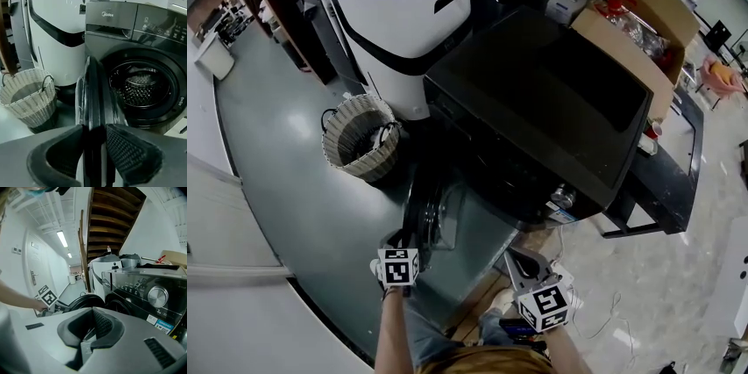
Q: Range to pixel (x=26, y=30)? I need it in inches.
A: about 20.5 inches
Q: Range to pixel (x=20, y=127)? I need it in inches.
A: about 29.7 inches
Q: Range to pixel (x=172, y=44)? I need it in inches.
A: about 9.1 inches
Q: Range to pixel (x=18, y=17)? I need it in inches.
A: about 18.3 inches
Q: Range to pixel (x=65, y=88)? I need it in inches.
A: about 33.1 inches
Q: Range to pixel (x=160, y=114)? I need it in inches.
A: about 18.0 inches
